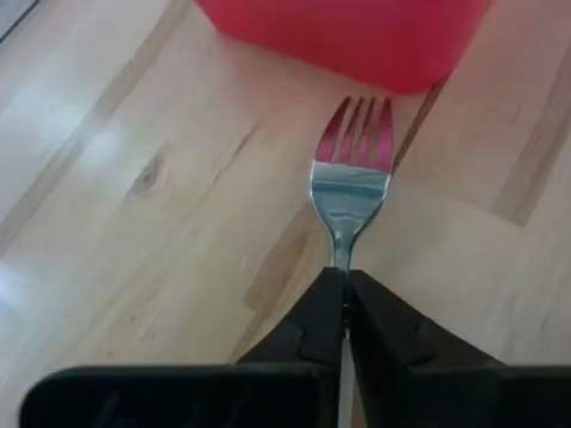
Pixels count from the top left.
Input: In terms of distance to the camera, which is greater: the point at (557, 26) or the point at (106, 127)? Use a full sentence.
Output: Between the point at (557, 26) and the point at (106, 127), the one lying at greater depth is the point at (106, 127).
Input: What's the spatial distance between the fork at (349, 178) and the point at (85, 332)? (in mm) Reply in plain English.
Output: Straight-line distance, the fork at (349, 178) to the point at (85, 332): 103 millimetres.
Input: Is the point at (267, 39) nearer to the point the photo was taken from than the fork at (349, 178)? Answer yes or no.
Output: no
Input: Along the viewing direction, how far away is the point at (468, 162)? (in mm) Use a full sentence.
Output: The camera depth at the point at (468, 162) is 120 millimetres.
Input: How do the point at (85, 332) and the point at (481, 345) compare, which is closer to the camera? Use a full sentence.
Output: The nearer to the camera, of the point at (85, 332) and the point at (481, 345), is the point at (481, 345).
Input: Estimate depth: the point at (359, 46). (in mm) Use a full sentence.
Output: The point at (359, 46) sits 122 millimetres from the camera.
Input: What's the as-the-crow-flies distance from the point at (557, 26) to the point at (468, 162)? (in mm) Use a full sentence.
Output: Measured point to point, the point at (557, 26) and the point at (468, 162) are 61 millimetres apart.
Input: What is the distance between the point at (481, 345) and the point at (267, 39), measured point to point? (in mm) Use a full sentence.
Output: The point at (267, 39) lies at a distance from the point at (481, 345) of about 128 millimetres.
